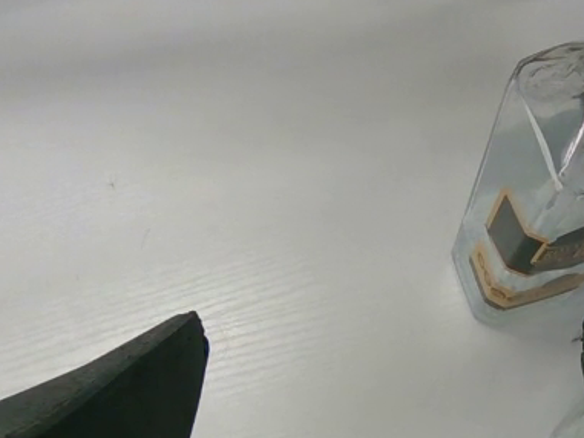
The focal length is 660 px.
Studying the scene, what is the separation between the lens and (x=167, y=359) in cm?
12.8

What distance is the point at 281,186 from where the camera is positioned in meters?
0.45

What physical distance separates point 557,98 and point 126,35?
0.36 meters

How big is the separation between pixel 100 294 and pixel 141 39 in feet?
0.64

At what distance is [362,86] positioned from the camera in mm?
481

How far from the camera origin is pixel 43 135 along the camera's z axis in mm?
484

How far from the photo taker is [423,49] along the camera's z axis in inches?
19.35

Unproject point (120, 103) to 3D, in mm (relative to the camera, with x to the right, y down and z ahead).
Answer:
(-116, -80, 490)

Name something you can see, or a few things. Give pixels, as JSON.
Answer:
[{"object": "clear bottle", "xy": [572, 173]}]

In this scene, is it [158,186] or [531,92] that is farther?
[158,186]

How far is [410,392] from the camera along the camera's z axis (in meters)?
0.39

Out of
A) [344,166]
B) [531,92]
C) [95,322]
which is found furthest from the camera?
[344,166]

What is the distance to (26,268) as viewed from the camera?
0.44 meters

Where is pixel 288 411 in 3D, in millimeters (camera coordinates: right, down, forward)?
(-1, 114, 391)

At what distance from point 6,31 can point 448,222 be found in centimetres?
34.8

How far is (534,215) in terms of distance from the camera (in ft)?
0.86

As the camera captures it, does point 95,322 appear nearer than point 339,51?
Yes

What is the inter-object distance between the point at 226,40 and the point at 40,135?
14.4 cm
